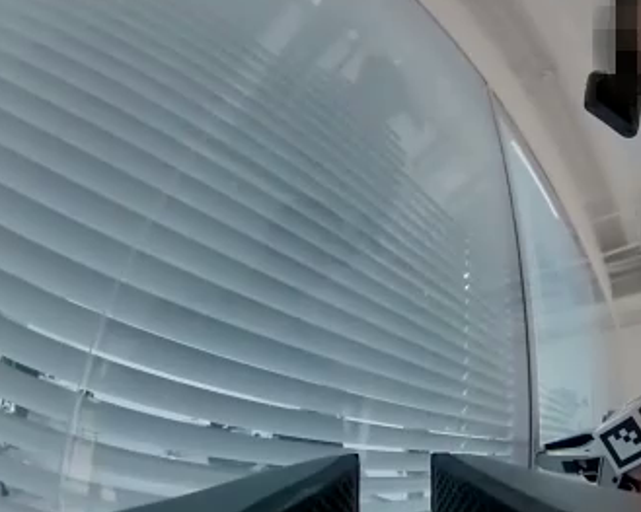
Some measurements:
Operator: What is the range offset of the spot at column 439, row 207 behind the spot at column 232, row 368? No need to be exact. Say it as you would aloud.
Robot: twenty-one centimetres
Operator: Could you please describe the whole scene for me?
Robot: The view is mostly filled by a large glass pane with pale, horizontal slatted blinds, and faint reflections show on the glass. Two dark gripper fingers reach in from the bottom edge, and a black-and-white patterned marker is visible at the lower right. A pale ceiling curves across the upper right, where part of a black object also hangs into view.
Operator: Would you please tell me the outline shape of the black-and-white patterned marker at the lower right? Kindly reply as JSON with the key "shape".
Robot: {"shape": "square"}
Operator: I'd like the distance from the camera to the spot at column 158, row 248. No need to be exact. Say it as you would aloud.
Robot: nineteen centimetres
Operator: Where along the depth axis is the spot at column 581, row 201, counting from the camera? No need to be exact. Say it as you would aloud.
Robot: two hundred two centimetres
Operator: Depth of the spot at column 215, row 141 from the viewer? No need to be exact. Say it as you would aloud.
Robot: twenty-four centimetres
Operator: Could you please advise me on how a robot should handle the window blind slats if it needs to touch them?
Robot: Touch them lightly and avoid pressing or pulling hard, as thin slats can bend easily.
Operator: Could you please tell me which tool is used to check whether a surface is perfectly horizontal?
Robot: A spirit level
